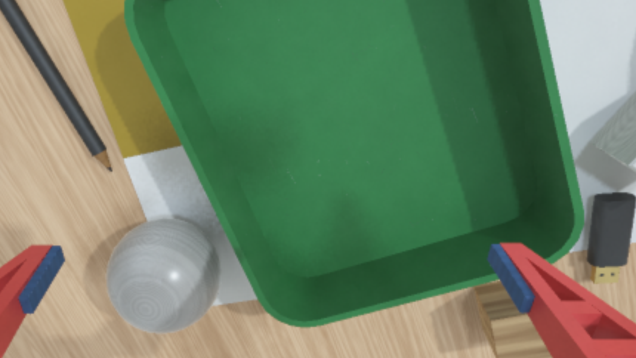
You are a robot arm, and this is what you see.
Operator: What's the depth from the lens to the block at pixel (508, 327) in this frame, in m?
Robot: Estimated at 0.260 metres.
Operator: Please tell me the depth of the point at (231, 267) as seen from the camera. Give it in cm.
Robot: The depth is 28.5 centimetres.
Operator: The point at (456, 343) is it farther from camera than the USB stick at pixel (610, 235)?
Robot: yes
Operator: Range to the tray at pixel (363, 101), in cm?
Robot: I'd estimate 24.3 centimetres.
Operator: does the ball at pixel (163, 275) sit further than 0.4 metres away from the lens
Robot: no
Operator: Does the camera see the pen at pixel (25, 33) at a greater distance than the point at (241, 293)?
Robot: no
